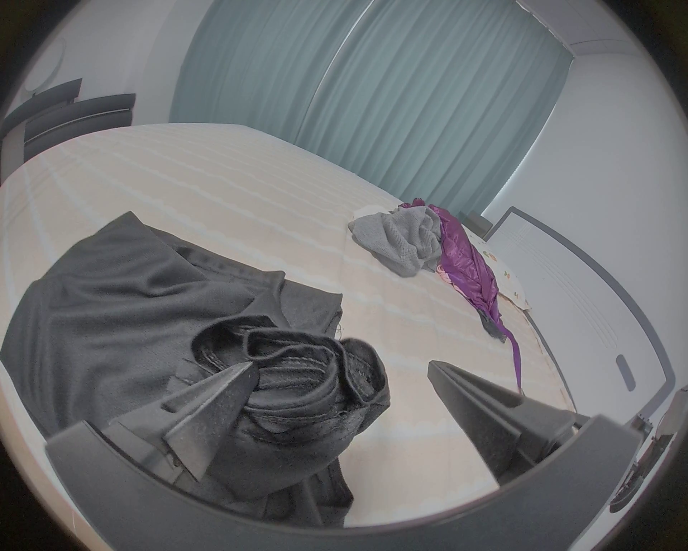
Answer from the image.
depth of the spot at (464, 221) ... 146 cm
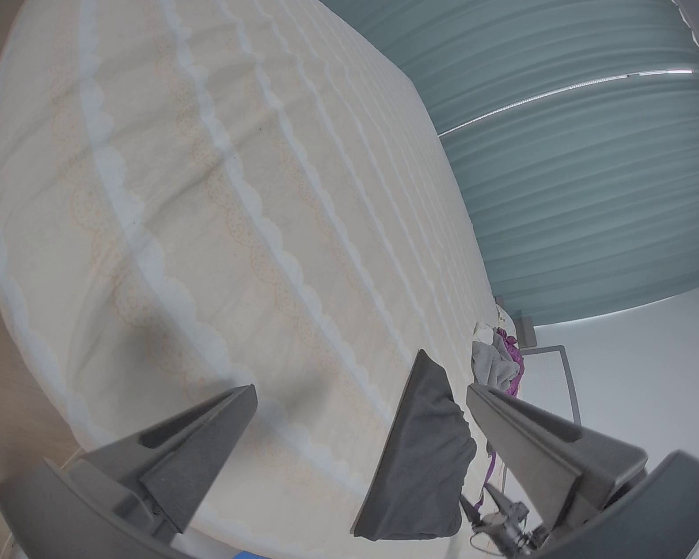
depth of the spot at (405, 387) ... 25 cm
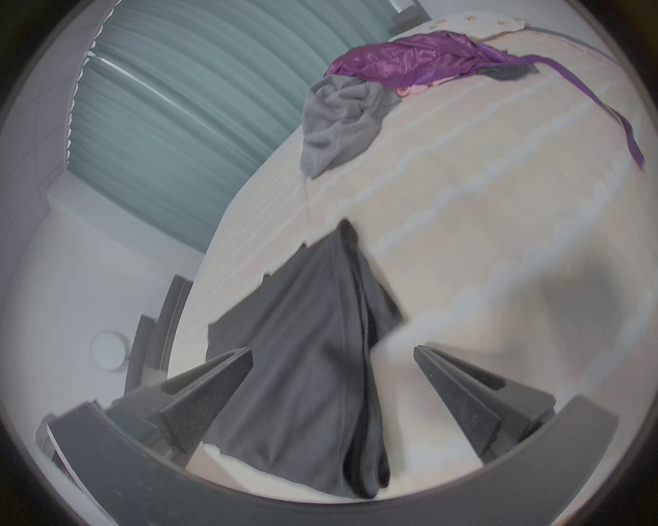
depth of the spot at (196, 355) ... 36 cm
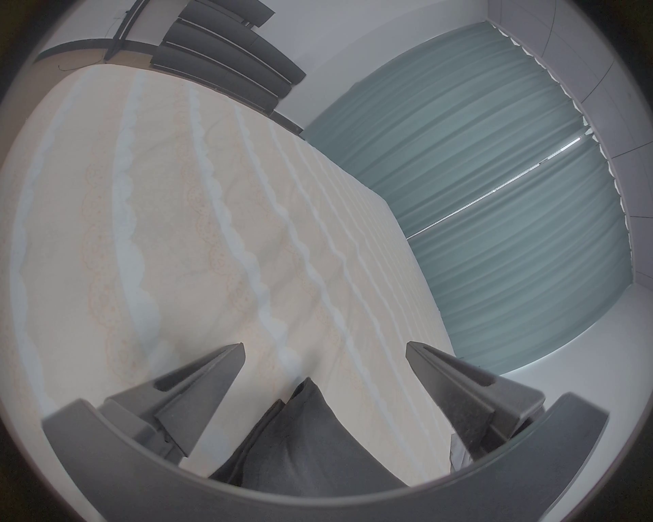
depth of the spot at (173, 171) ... 11 cm
